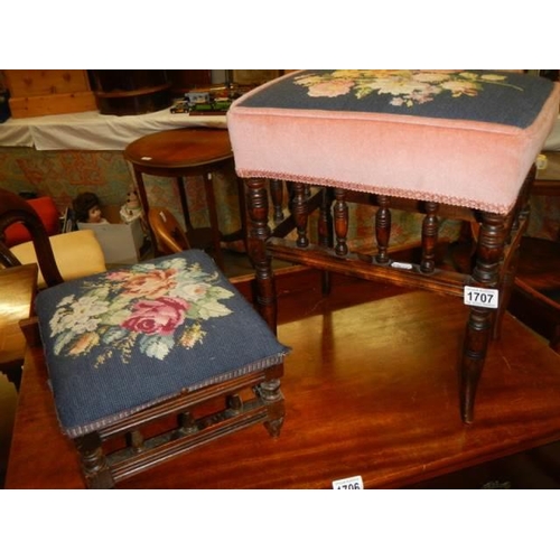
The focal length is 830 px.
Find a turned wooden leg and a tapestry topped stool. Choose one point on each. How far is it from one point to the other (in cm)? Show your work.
Turned wooden leg: pixel (481, 314), depth ~ 115.2 cm
Tapestry topped stool: pixel (157, 364), depth ~ 110.4 cm
Offset in the image plane ~ 44.8 cm
Depth offset = 115.2 - 110.4 = 4.8 cm
Distance = sqrt(offset in the image plane**2 + depth offset**2) = sqrt(44.8**2 + 4.8**2) = 45.1 cm
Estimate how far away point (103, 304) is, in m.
1.199
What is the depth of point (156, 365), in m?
1.103
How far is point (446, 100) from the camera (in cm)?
111.3
